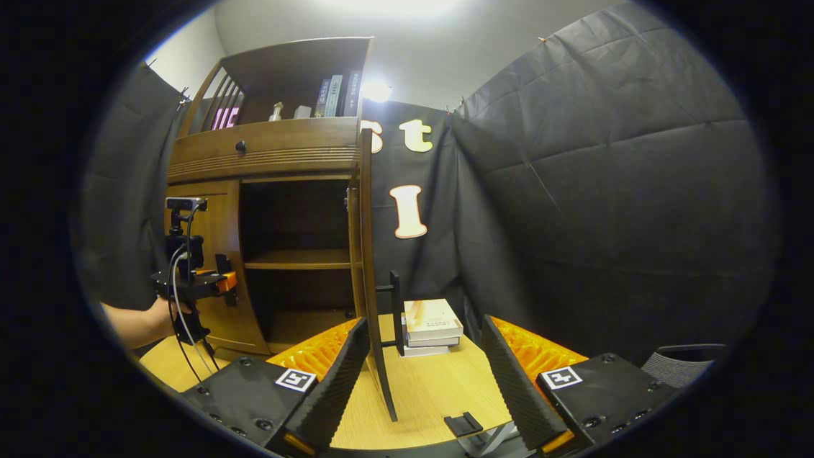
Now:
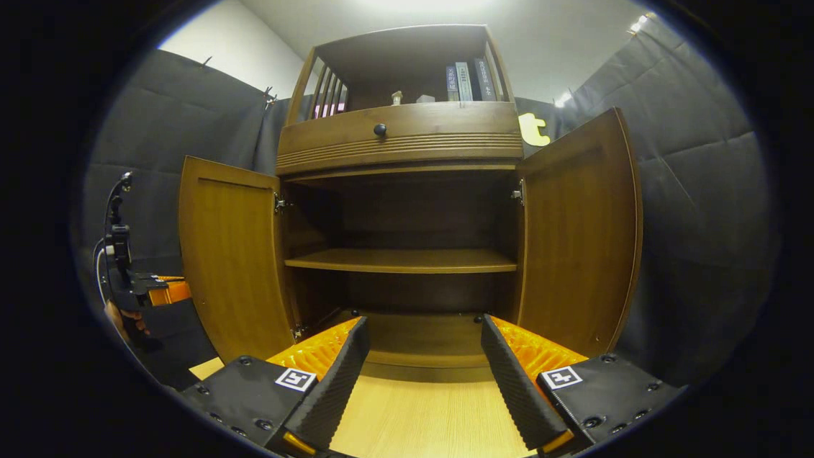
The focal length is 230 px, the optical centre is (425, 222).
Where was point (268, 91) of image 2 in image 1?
[183, 91]
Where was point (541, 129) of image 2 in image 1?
[425, 136]
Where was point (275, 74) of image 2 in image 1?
[198, 74]
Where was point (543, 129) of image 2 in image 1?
[428, 136]
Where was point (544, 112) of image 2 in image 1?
[433, 118]
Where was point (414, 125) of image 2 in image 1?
[268, 141]
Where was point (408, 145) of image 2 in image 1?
[261, 159]
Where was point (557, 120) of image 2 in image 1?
[444, 126]
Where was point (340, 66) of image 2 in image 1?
[239, 76]
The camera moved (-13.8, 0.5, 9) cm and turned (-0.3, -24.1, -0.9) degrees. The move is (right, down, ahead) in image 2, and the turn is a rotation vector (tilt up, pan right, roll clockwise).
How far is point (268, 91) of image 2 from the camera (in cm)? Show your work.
Match in image 1: (183, 91)
Lens distortion: too large to triangulate
Estimated depth ≈ 100.4 cm
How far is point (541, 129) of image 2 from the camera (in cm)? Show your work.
Match in image 1: (425, 136)
Lens distortion: too large to triangulate
Estimated depth ≈ 117.3 cm
